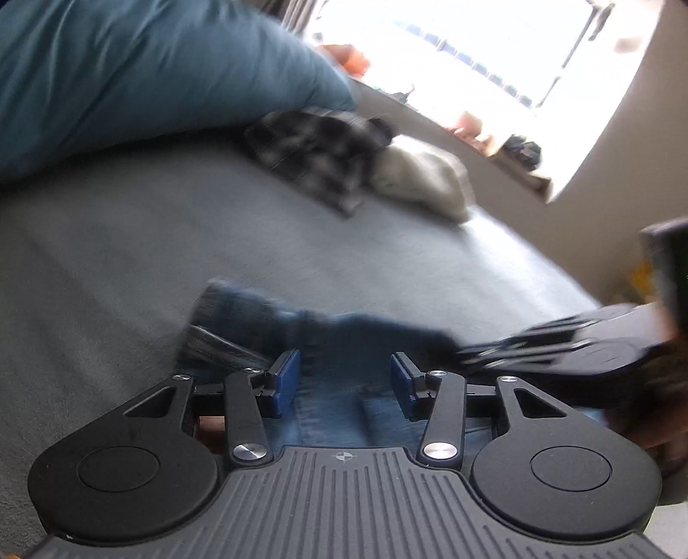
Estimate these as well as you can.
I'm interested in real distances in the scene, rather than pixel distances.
(1) How far do you reckon the spot at (230, 382) is from the spot at (149, 82)? Reply in plain English.
Solution: Measured in 3D, the distance from the spot at (230, 382) to the spot at (149, 82) is 25.7 cm.
(2) Checking: how far is the spot at (499, 103) from my camera right now? Reply in plain English.
Solution: The spot at (499, 103) is at a depth of 172.0 cm.
(3) Of the two, the spot at (402, 241) and the spot at (230, 382), which one is farther back? Reply in plain English.
Solution: Of the pair the spot at (402, 241) and the spot at (230, 382), the one farther out is the spot at (402, 241).
(4) Can you measure the spot at (231, 135) to the spot at (567, 222)? Reply in plain English.
Solution: From the spot at (231, 135) to the spot at (567, 222) it is 165.8 cm.
(5) What distance is the spot at (567, 222) from the camera at? Reply in plain English.
Solution: The photo places the spot at (567, 222) at a depth of 137.3 cm.
(6) How far are the spot at (402, 241) and the spot at (119, 180) from each other? Reply in plain English.
Solution: The spot at (119, 180) lies at a distance from the spot at (402, 241) of about 32.9 cm.
